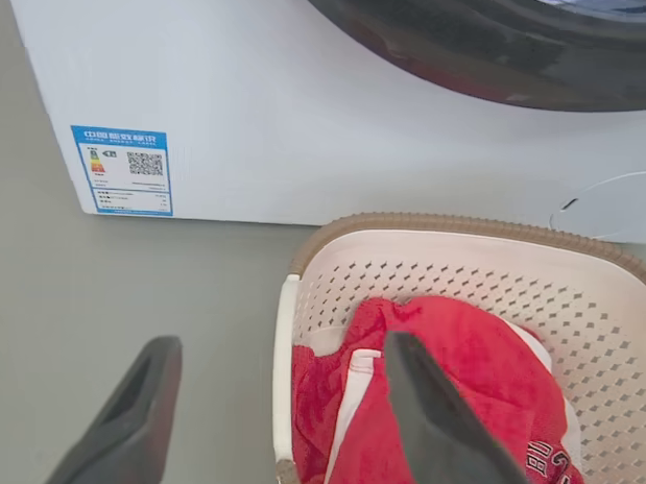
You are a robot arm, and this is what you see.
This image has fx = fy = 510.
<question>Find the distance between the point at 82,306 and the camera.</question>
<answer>45.6 cm.</answer>
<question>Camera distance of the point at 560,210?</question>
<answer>50.3 cm.</answer>
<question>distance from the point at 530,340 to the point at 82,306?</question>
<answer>40.2 cm.</answer>
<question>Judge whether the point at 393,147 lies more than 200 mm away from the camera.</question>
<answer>Yes.</answer>
